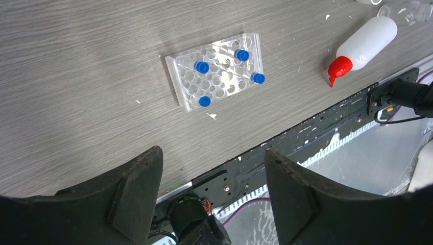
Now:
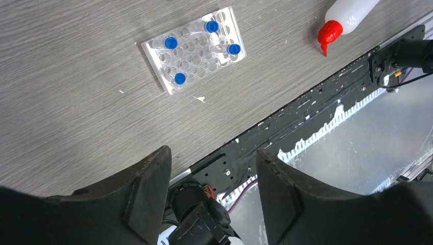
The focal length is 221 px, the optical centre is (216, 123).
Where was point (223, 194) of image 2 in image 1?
[219, 208]
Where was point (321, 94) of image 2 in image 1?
[322, 121]
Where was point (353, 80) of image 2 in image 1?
[351, 112]
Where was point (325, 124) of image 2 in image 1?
[321, 149]
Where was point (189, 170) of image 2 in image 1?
[190, 183]
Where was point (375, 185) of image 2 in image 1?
hidden
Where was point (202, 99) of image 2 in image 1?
[214, 116]
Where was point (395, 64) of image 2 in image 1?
[390, 101]
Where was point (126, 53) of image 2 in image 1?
[149, 64]
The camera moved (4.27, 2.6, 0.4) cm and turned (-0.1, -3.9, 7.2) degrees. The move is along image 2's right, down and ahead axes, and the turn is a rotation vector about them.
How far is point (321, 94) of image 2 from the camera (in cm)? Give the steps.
In image 1: (322, 121)
Lens distortion: small
With the camera's turn undone = (322, 121) rotated by (0.1, 3.9, -7.2) degrees = (340, 106)
Disparity in x = 340 − 321 = 19 px
Pixels from centre = 340 − 216 = 124 px
Depth = (focal length × move right − pixels from centre × move ahead) ÷ disparity = (221 × 4.27 − 124 × 0.4) ÷ 19 = (943.67 − 49.6) ÷ 19 = 894.07 ÷ 19 = 47.1 cm
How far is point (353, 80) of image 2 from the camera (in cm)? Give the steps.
In image 1: (351, 112)
Lens distortion: small
With the camera's turn undone = (351, 112) rotated by (0.1, 3.9, -7.2) degrees = (370, 93)
Disparity in x = 370 − 353 = 17 px
Pixels from centre = 370 − 216 = 154 px
Depth = (focal length × move right − pixels from centre × move ahead) ÷ disparity = (221 × 4.27 − 154 × 0.4) ÷ 17 = (943.67 − 61.6) ÷ 17 = 882.07 ÷ 17 = 51.9 cm
